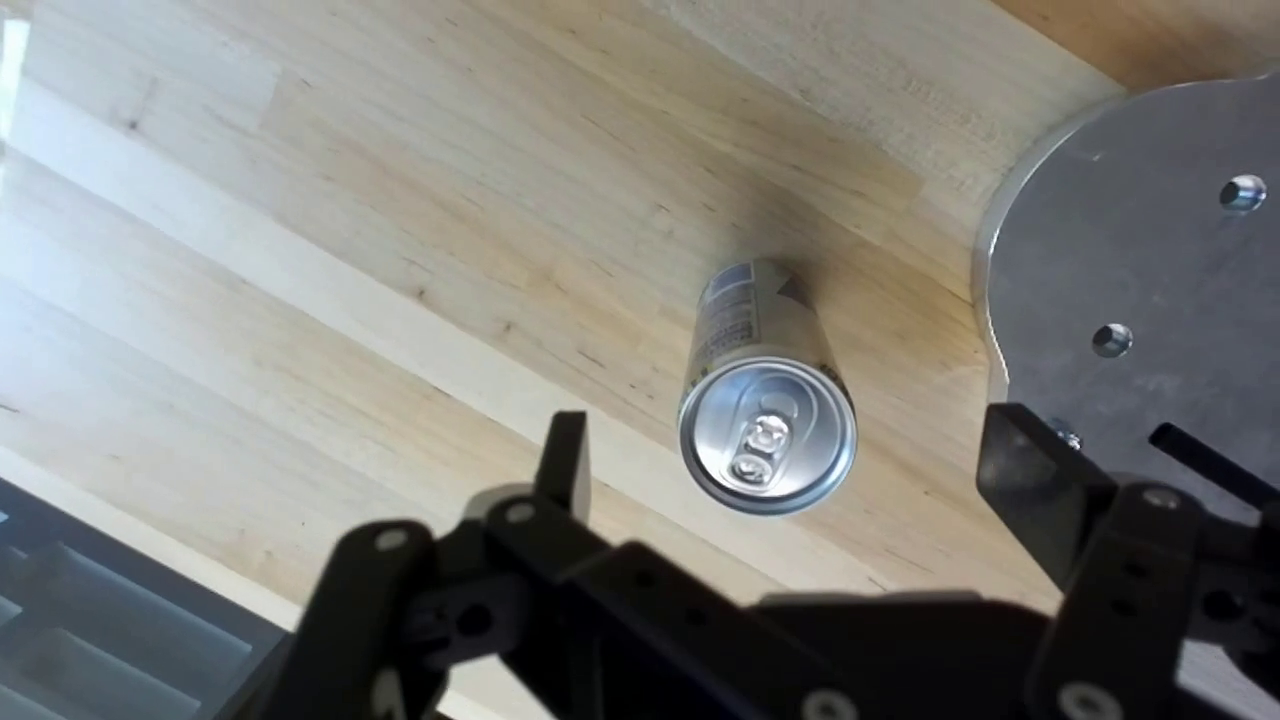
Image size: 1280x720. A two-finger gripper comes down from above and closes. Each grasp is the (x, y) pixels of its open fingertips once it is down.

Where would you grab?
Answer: [[650, 408], [877, 386]]

